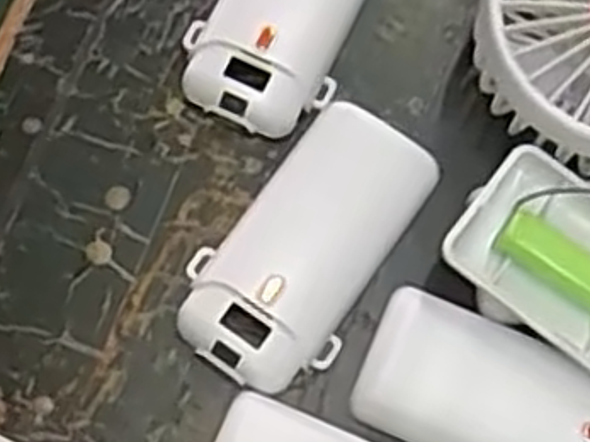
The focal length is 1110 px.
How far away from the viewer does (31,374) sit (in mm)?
337

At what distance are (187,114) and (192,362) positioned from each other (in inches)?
3.24

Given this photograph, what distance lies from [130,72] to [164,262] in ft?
0.221

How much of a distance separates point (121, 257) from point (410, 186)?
9.5cm

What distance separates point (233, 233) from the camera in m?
0.354

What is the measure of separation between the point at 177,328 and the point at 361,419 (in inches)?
2.44

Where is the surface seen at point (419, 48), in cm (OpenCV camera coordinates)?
(4.2, -5.9, 38.3)

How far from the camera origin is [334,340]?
1.137 feet

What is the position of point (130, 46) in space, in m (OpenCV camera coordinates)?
(-0.056, -0.059, 0.372)

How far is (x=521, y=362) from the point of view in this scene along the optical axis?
1.109 ft

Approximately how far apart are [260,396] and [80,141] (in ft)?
0.335

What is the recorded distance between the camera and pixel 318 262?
1.160 ft

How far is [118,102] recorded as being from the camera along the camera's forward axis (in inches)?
14.41

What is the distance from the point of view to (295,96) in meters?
0.360

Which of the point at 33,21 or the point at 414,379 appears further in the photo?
the point at 33,21

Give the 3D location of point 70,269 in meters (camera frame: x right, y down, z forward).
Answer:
(-0.071, 0.015, 0.348)

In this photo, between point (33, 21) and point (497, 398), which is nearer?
point (497, 398)

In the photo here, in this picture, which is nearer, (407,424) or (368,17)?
(407,424)

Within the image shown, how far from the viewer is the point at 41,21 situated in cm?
37.2

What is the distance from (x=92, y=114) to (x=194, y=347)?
0.086 meters

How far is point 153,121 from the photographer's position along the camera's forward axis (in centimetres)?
36.4
